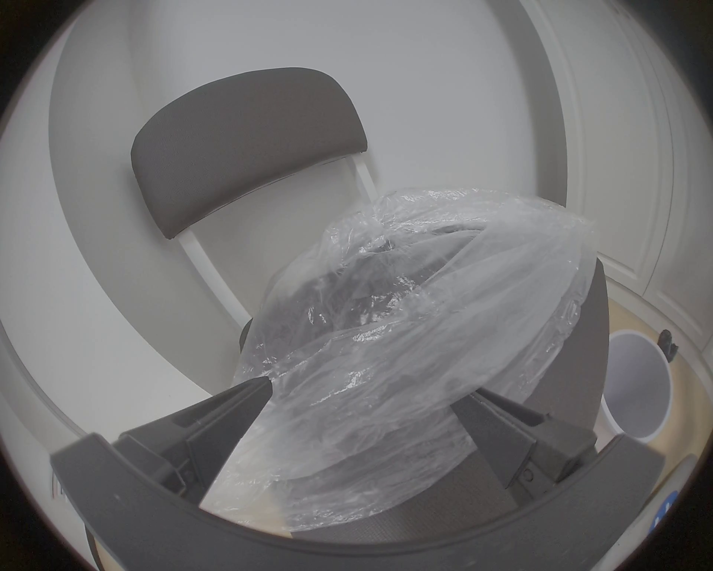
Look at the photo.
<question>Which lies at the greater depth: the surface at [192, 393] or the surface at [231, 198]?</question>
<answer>surface at [231, 198]</answer>
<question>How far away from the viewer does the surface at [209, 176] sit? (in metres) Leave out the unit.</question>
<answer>0.198</answer>
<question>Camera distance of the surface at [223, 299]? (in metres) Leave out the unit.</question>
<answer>0.265</answer>
